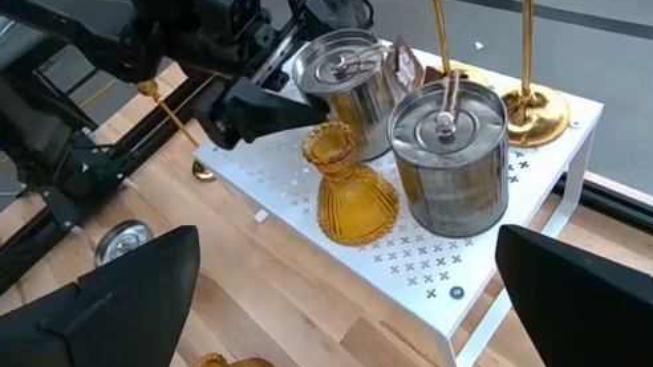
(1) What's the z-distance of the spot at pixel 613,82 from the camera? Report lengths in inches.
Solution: In this image, the depth of the spot at pixel 613,82 is roughly 60.5 in.
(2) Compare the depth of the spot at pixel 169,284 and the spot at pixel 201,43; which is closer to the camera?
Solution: Comparing how far the spot at pixel 169,284 and the spot at pixel 201,43 are from the camera, the nearer is the spot at pixel 169,284.
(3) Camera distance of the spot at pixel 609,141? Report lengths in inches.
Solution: Looking through the camera, the spot at pixel 609,141 is about 55.6 in away.
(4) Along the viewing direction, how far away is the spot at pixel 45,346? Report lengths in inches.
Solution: The spot at pixel 45,346 is at a depth of 2.1 in.
